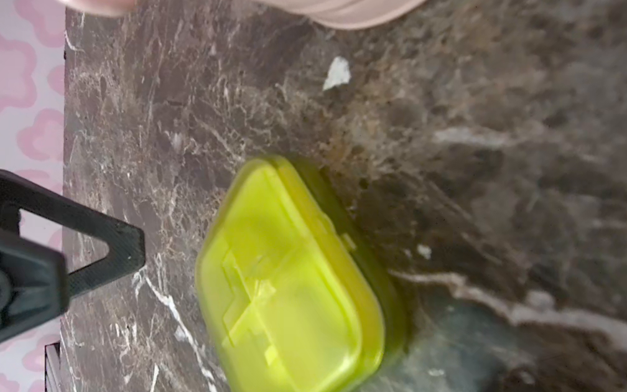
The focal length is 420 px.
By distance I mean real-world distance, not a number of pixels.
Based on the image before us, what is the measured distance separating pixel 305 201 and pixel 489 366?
0.058m

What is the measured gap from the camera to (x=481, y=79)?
10.3cm

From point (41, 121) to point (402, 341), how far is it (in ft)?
1.628

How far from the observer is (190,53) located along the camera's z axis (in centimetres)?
19.9

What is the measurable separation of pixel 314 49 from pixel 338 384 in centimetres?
9.5

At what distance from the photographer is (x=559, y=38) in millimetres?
93

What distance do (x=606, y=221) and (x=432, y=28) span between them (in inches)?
2.15

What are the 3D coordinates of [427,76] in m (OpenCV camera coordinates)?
(0.027, -0.027, 0.112)

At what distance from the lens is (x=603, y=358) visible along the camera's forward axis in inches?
3.45

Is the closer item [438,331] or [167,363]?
[438,331]

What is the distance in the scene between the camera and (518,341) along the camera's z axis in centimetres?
9.8

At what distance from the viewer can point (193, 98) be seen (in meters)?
0.198

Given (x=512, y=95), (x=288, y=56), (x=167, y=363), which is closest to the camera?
(x=512, y=95)

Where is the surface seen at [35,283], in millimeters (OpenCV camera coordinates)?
(-70, 20, 93)

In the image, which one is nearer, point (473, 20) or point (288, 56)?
point (473, 20)

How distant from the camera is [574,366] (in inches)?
3.58

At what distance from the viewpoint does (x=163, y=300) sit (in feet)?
0.760

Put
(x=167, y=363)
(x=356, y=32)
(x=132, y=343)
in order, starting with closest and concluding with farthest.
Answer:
(x=356, y=32) → (x=167, y=363) → (x=132, y=343)

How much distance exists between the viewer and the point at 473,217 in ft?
0.343

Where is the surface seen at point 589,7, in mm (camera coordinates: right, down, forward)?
(49, -32, 89)

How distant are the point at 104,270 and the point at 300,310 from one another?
0.292 feet

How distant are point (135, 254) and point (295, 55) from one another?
93 millimetres
